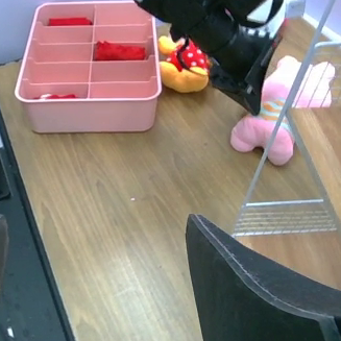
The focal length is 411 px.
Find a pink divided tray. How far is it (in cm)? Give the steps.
Position in the image: (89, 86)
Edge pixels: (21, 67), (157, 66)
Apparent size = sqrt((157 - 21)^2 + (67 - 66)^2) = 136 px
Physical size: about 23.8 cm
Distance = focal length * physical size / apparent size = 411 * 23.8 / 136 = 71.9 cm
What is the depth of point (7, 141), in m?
0.72
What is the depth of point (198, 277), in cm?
12.6
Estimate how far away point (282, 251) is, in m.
0.55
